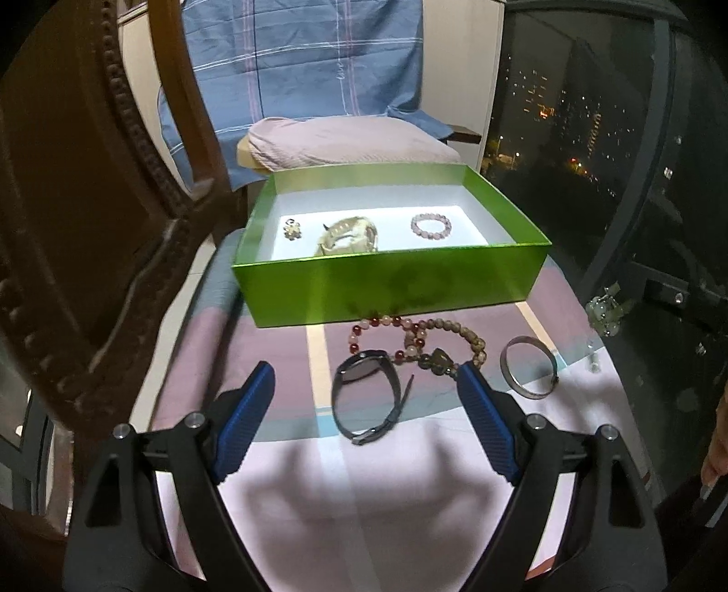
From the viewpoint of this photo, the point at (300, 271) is 0.201 meters away.
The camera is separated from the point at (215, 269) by 0.247 meters.
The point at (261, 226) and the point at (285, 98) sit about 0.775 meters from each other.
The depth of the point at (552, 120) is 0.678 meters.
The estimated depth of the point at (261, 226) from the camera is 0.275 meters.
